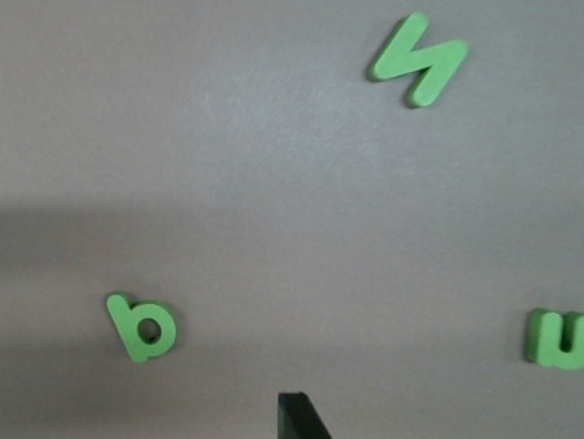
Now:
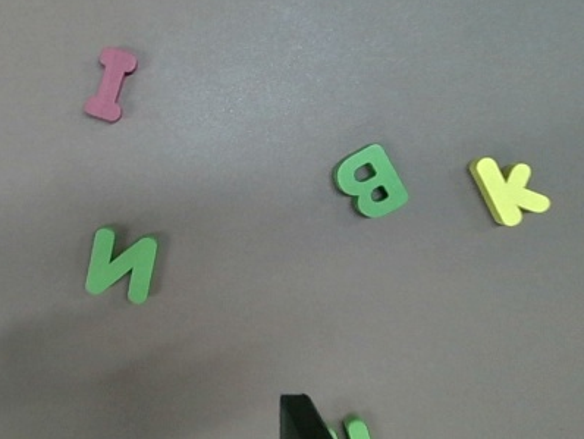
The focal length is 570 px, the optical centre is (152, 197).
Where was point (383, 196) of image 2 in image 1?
out of view
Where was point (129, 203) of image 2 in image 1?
[445, 5]
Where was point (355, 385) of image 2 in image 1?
out of view
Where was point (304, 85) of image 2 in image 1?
out of view
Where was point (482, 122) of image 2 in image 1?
out of view
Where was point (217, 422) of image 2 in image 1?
[436, 265]
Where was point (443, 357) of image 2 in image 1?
out of view
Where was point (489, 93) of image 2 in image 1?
out of view
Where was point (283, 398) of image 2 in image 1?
on the gripper
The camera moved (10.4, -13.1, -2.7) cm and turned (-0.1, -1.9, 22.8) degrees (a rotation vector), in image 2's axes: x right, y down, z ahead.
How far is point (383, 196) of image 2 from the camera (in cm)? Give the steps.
Same point in image 1: out of view, so can't triangulate
Depth ≈ 26.0 cm
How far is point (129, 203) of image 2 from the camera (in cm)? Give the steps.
Same point in image 1: (445, 5)
Lens distortion: small
With the camera's turn undone = (445, 5) rotated by (0.1, 1.9, -22.8) degrees = (369, -103)
Parallax in y = -103 − 203 = -306 px
Pixels from centre = -103 − 197 = -300 px
Depth = (focal length × move down − pixels from centre × move ahead) ÷ parallax = (570 × (-13.1) − (-300) × (-2.7)) ÷ (-306) = (-7467 − 810) ÷ (-306) = -8277 ÷ (-306) = 27.0 cm
